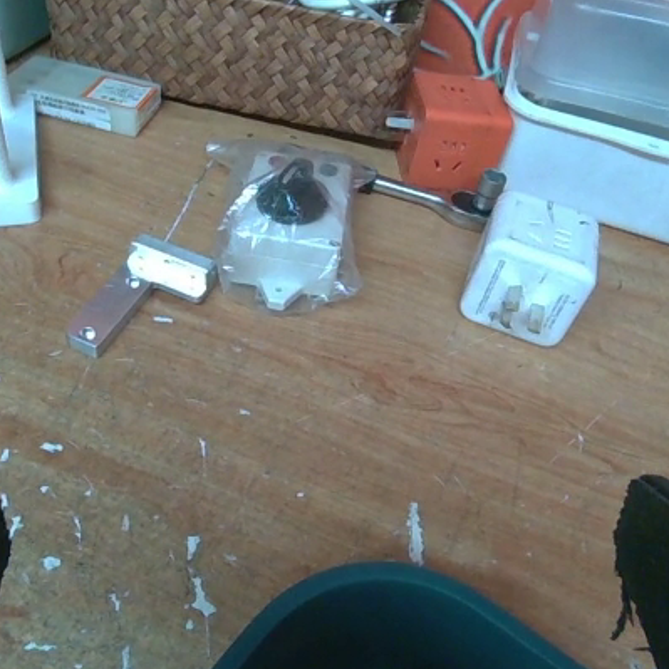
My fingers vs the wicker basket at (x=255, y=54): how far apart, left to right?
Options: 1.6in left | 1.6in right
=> 1.6in left
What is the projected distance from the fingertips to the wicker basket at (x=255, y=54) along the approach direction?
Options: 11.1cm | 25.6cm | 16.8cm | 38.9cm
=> 38.9cm
